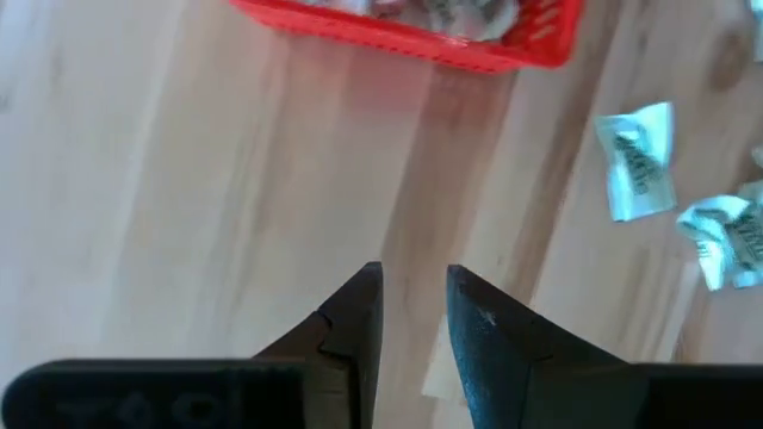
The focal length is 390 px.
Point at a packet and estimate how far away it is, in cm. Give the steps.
Location: (634, 135)
Opposite edges: (633, 113), (651, 213)
Size in pixels = √((651 - 633)² + (213 - 113)²) = 102 px
True size ≈ 5.6 cm
Distance from the camera = focal length · true size / size in pixels = 390 · 5.6 / 102 = 21.4 cm
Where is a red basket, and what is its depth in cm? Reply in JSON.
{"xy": [537, 45], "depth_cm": 16.7}
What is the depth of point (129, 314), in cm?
21.0
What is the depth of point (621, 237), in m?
0.21
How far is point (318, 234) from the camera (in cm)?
21.0
